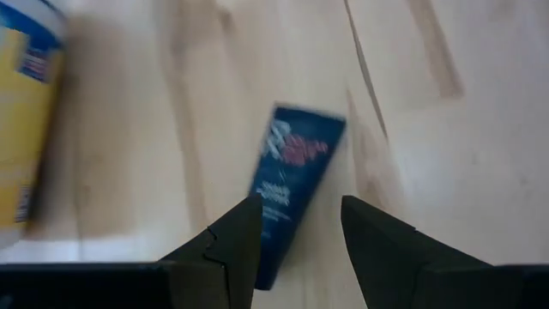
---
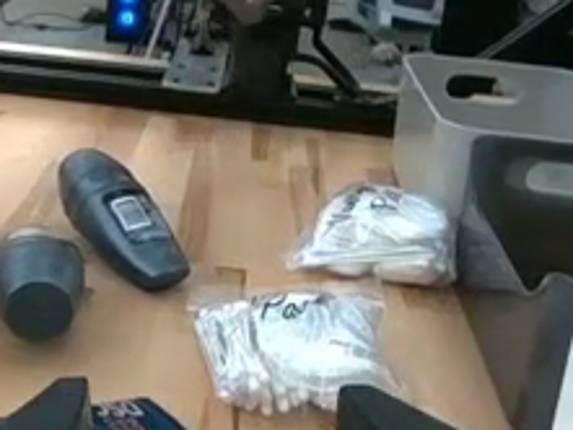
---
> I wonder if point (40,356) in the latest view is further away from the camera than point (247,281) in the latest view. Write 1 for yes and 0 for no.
0
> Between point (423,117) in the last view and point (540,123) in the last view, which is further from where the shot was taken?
Point (540,123) in the last view
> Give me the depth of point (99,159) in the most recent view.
0.503 meters
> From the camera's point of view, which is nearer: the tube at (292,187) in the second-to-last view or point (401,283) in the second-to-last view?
Point (401,283) in the second-to-last view
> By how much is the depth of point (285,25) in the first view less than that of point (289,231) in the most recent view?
0.341 meters
